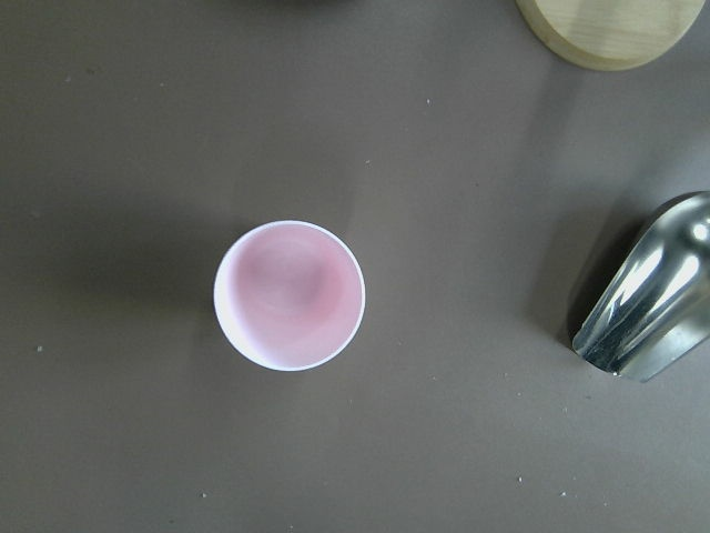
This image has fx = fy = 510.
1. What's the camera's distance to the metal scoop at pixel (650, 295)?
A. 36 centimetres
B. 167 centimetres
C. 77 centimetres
A
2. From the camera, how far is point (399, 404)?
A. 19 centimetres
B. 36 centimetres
B
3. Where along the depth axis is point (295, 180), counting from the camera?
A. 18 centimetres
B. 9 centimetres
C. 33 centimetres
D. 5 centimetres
C
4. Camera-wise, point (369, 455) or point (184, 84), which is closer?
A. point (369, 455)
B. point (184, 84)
B
